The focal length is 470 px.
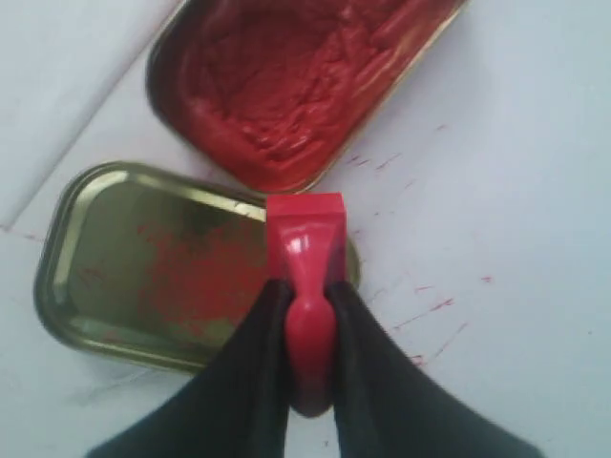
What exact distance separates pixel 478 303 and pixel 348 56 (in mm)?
132

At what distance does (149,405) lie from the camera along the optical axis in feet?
0.704

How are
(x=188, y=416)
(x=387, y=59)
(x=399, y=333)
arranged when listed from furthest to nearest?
(x=399, y=333)
(x=387, y=59)
(x=188, y=416)

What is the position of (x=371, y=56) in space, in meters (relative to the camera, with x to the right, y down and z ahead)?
(0.027, -0.060, 0.189)

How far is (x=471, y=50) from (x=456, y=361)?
14.6 cm

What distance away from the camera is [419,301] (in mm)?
224

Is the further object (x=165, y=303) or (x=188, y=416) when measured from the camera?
(x=165, y=303)

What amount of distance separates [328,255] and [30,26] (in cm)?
15.7

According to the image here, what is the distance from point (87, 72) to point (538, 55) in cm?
19.2

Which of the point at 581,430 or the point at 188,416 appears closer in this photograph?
the point at 188,416

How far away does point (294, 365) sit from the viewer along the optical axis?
0.101 metres

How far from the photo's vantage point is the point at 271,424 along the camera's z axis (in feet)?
0.280

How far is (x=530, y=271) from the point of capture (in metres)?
0.229

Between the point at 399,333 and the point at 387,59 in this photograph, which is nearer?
the point at 387,59

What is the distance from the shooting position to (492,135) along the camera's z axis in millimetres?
215

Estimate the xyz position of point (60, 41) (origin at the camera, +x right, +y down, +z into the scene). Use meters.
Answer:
(-0.095, -0.065, 0.185)

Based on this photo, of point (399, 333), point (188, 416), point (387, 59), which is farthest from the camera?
point (399, 333)

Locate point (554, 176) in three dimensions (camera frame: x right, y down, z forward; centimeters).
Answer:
(11.7, -1.5, 22.2)

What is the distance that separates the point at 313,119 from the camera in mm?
194

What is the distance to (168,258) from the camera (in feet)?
0.661

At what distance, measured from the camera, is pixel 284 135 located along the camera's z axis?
0.196 meters

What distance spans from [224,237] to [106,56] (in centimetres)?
8.6

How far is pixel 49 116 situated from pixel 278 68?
0.093 m
